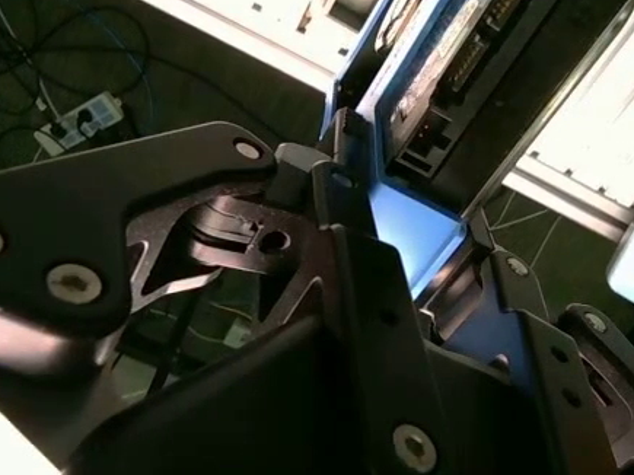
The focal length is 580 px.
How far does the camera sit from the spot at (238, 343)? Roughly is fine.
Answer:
183 centimeters
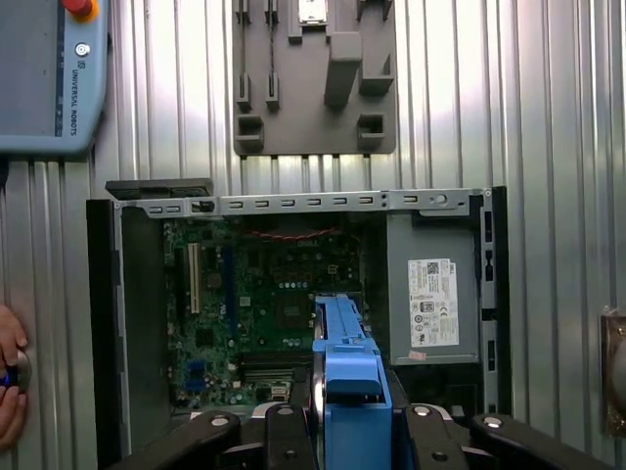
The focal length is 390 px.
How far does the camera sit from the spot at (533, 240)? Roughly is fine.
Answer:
51 centimeters
